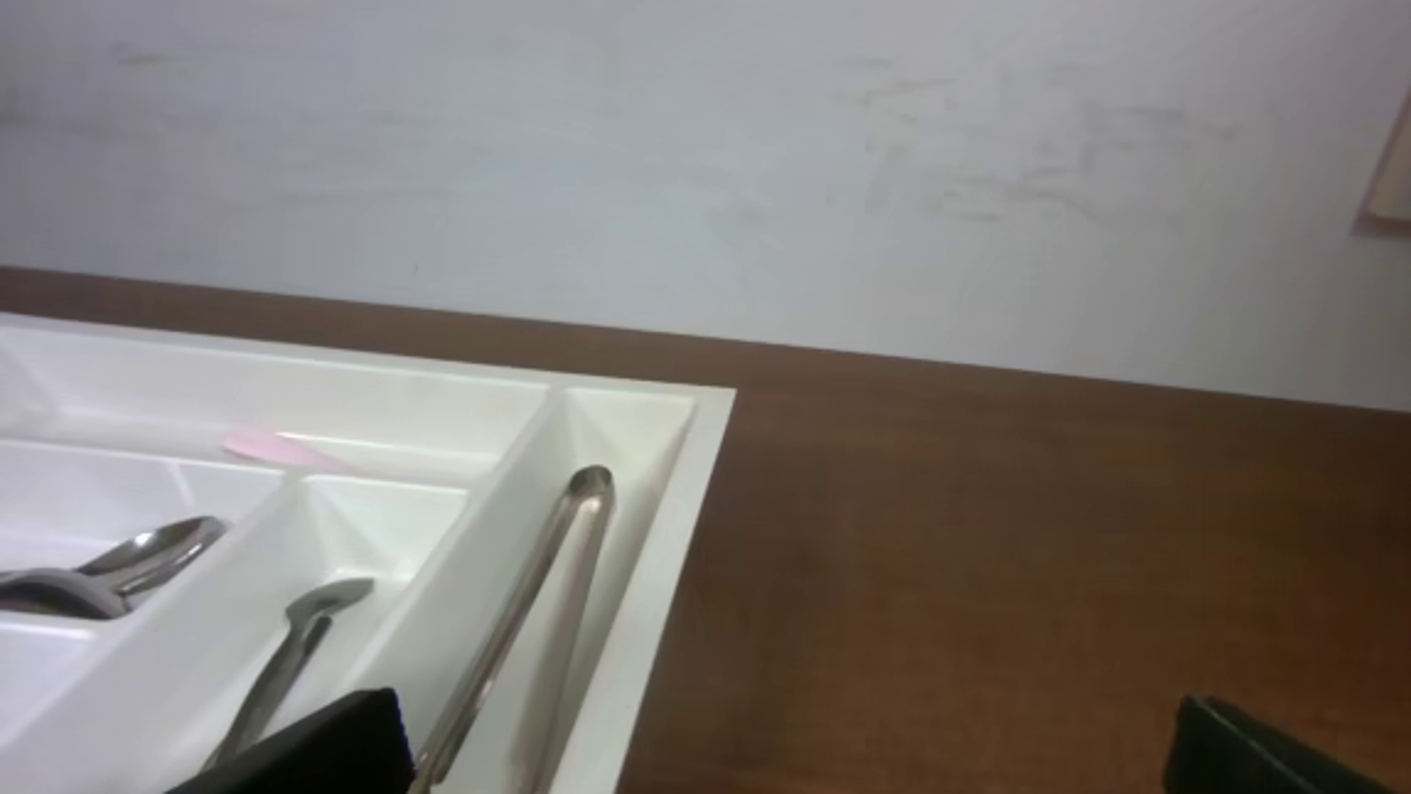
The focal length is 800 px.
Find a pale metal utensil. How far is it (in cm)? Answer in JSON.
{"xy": [320, 603], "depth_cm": 34.3}
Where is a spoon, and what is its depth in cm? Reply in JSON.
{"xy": [84, 591], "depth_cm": 33.5}
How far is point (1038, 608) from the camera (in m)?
0.372
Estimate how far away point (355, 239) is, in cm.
62.0
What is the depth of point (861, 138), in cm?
54.2
